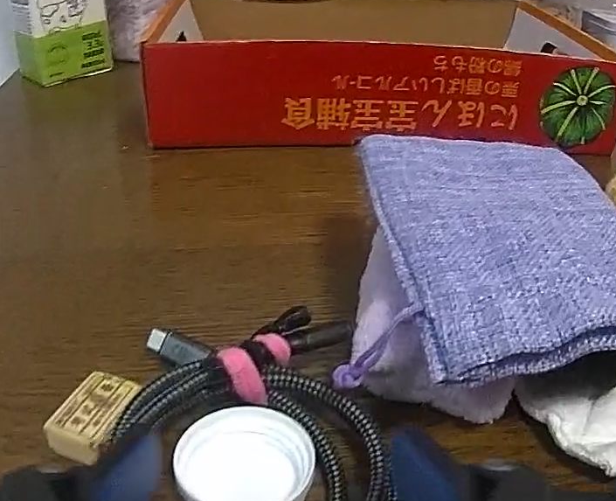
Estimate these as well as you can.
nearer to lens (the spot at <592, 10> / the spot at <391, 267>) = the spot at <391, 267>
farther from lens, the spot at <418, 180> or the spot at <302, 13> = the spot at <302, 13>
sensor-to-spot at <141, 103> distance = 20 inches
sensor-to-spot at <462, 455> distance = 8 inches
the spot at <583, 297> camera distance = 7 inches
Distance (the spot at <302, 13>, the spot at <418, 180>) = 16 inches
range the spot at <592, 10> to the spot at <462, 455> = 24 inches
